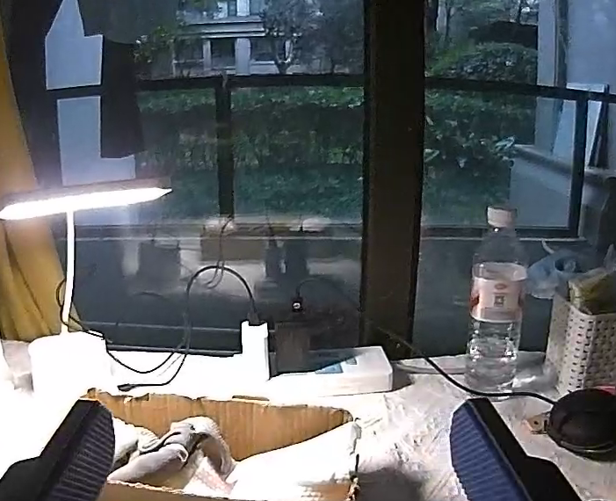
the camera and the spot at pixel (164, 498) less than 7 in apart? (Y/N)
N
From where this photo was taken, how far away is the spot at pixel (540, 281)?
I'd say 62.8 cm.
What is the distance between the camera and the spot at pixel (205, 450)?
The camera is 43.3 cm from the spot at pixel (205, 450).
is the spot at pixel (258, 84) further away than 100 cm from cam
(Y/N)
N
